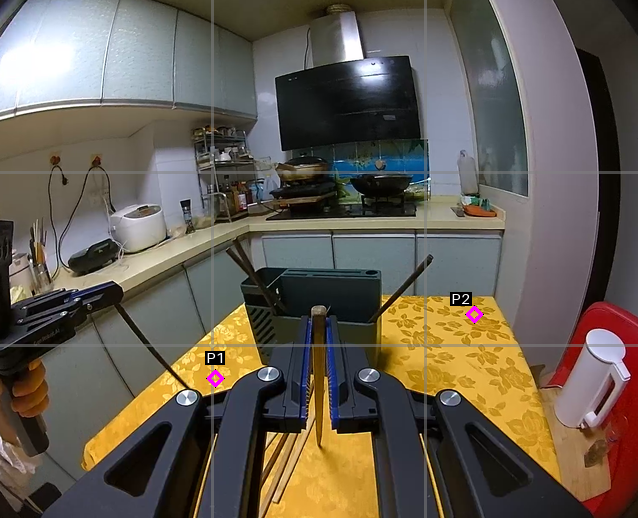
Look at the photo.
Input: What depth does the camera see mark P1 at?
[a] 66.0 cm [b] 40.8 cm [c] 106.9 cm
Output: b
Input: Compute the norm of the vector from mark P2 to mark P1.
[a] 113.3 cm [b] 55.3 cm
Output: b
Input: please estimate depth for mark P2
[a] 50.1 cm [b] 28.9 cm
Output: a
